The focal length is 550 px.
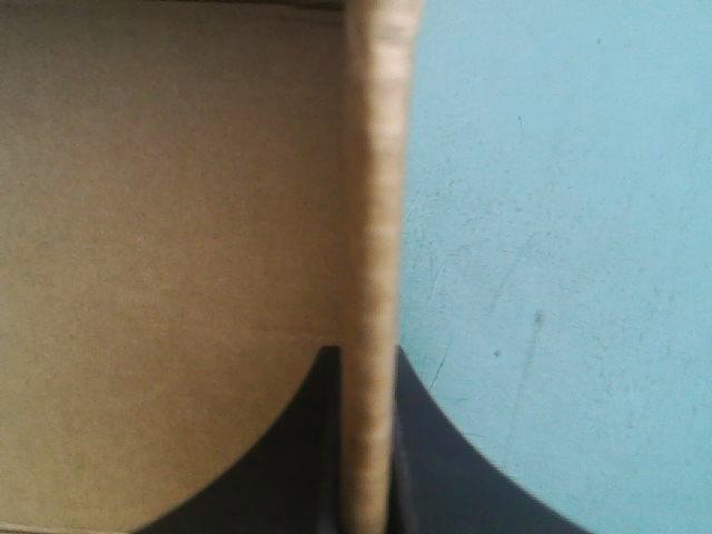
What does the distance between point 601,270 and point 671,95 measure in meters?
0.143

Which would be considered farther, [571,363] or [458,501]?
[571,363]

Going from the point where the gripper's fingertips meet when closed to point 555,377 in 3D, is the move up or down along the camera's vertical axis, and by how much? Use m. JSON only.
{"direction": "down", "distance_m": 0.057}

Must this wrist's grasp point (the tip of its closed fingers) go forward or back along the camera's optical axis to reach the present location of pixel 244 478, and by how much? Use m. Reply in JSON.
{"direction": "back", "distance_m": 0.050}

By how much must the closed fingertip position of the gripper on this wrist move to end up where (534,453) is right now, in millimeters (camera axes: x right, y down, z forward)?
(113, 103, 230)

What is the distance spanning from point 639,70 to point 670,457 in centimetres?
26.8

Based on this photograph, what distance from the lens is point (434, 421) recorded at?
9.0 cm

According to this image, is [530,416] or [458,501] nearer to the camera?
[458,501]

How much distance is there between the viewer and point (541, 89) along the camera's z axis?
15.93 inches

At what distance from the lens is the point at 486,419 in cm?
35.7

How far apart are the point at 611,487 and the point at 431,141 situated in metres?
0.254

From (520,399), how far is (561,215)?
0.129 meters

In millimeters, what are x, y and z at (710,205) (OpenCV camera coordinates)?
(246, -25, 384)

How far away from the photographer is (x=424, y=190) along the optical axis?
39.0 centimetres

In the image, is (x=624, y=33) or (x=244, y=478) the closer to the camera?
(x=244, y=478)

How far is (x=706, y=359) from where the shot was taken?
14.25 inches

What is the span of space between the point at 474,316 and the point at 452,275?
3.1 cm

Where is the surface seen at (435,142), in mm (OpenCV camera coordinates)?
(59, -71, 397)

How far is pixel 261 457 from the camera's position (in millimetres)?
79

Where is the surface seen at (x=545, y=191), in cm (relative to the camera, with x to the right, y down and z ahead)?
(13.4, -3.5, 38.8)

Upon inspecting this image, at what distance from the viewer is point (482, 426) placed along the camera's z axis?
1.168 ft

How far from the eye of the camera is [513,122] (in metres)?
0.400

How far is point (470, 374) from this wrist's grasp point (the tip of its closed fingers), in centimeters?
25.8

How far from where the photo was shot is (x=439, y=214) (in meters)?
0.386

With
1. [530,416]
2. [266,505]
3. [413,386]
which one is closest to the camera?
[266,505]

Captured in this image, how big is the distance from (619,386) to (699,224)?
12.7 cm

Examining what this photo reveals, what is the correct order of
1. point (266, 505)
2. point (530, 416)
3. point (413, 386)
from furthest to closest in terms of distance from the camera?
point (530, 416), point (413, 386), point (266, 505)
